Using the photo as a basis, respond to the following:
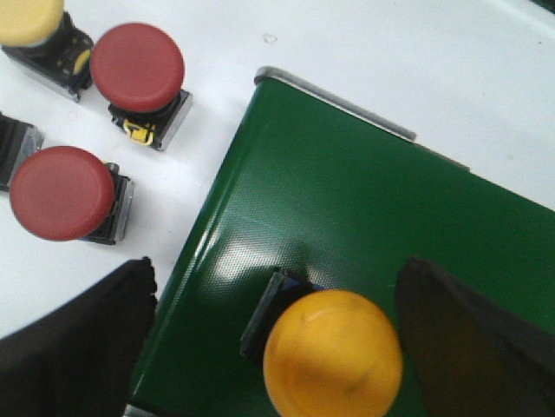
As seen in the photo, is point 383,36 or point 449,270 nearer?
point 449,270

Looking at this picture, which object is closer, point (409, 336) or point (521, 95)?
point (409, 336)

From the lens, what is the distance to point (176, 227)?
24.9 cm

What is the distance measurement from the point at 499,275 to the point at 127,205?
19.4 centimetres

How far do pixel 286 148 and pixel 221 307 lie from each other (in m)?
0.075

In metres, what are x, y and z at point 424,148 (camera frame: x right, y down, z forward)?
(0.071, -0.019, 0.207)

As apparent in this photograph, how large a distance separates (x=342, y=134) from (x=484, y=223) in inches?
3.21

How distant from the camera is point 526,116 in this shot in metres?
0.300

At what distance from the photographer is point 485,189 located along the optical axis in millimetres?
208

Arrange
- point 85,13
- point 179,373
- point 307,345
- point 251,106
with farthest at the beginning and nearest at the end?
point 85,13 > point 251,106 > point 179,373 > point 307,345

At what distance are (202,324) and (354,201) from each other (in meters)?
0.086

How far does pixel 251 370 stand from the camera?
179 mm

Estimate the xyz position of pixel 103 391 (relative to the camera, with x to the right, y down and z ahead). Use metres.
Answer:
(-0.037, 0.042, 0.090)

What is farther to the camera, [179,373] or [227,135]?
[227,135]

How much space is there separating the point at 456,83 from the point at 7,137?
27.1 centimetres

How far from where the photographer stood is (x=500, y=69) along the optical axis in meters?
0.302

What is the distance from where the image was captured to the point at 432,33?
0.296 metres

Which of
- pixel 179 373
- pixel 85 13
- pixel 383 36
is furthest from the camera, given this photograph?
pixel 383 36

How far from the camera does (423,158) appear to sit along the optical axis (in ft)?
0.672

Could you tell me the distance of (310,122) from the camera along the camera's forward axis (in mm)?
197

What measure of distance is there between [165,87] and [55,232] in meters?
0.073

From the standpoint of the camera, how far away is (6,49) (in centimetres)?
21.1

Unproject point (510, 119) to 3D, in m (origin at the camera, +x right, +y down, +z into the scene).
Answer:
(0.161, -0.048, 0.298)
